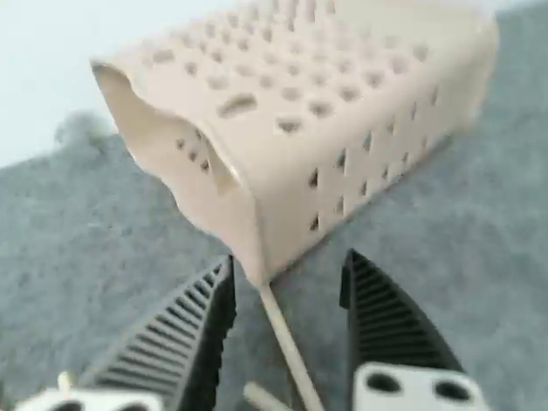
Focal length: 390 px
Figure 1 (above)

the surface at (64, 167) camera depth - 0.258 meters.
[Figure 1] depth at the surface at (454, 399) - 0.073 meters.
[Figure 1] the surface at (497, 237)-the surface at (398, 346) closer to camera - The surface at (398, 346).
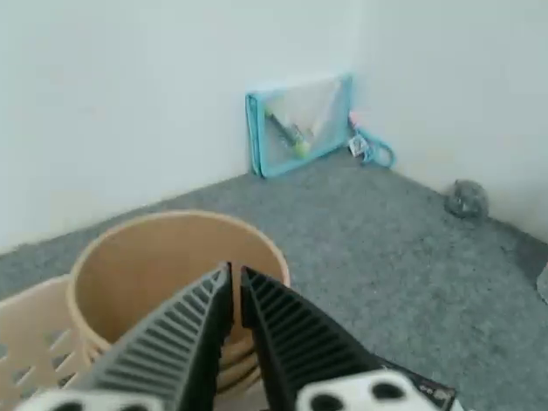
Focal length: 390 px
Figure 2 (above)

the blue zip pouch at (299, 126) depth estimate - 0.566 meters.
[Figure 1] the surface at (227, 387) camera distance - 0.156 meters.
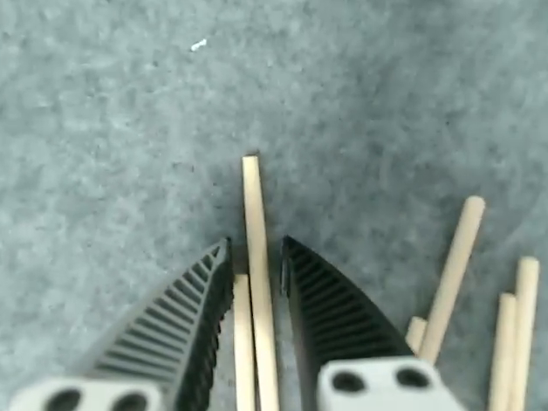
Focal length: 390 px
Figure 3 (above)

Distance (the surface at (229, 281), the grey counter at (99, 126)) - 0.065 meters.
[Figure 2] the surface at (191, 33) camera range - 0.412 meters.
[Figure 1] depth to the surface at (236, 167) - 0.137 meters.
